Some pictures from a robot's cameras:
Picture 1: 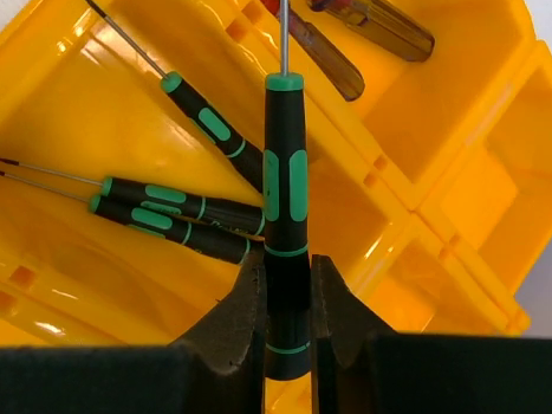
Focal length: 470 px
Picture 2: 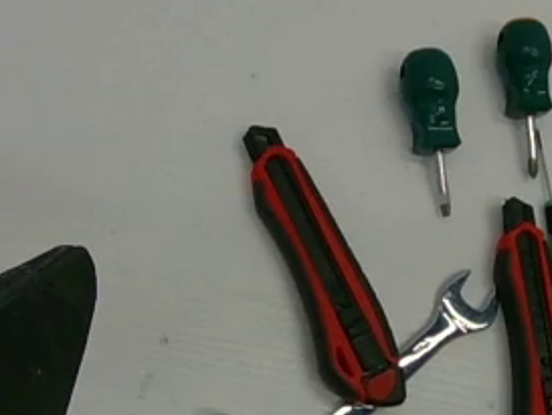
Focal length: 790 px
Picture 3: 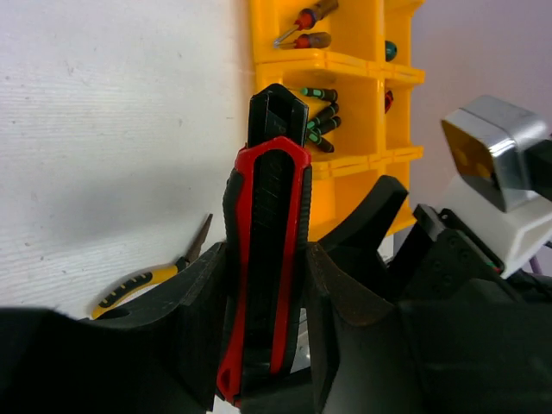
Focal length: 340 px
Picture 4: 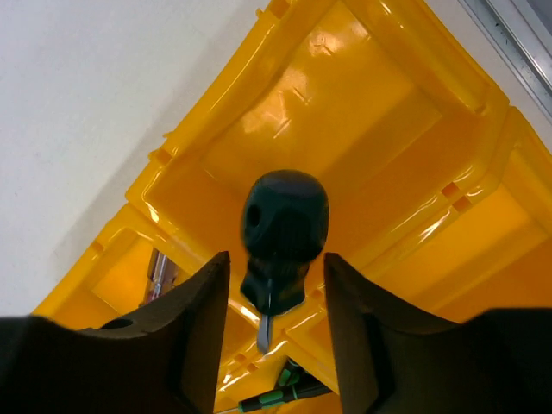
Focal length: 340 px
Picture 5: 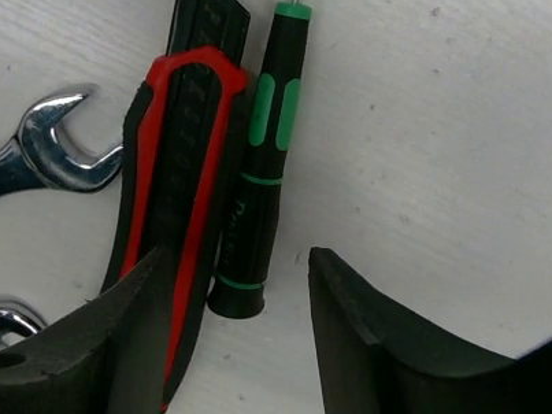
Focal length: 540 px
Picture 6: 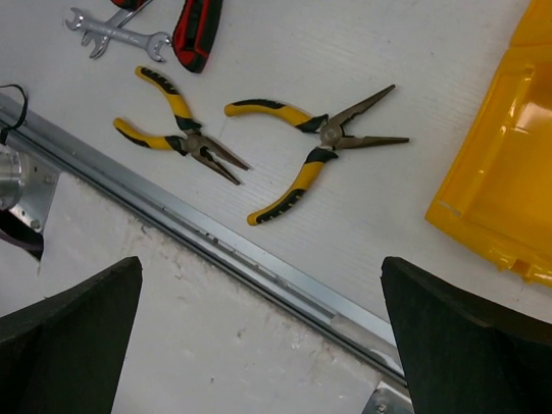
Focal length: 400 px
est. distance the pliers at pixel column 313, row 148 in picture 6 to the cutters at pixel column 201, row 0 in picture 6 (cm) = 17.7
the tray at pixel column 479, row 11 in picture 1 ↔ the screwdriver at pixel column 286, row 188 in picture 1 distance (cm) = 18.1
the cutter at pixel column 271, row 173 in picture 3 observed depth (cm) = 12.7
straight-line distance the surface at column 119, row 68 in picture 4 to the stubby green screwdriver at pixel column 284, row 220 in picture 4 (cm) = 18.2
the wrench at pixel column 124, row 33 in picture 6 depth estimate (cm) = 41.4
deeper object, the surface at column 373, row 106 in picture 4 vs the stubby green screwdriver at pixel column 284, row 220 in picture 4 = surface at column 373, row 106 in picture 4
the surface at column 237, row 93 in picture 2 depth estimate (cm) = 43.6
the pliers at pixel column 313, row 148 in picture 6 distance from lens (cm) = 32.8
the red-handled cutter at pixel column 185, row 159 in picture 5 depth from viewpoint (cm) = 15.4
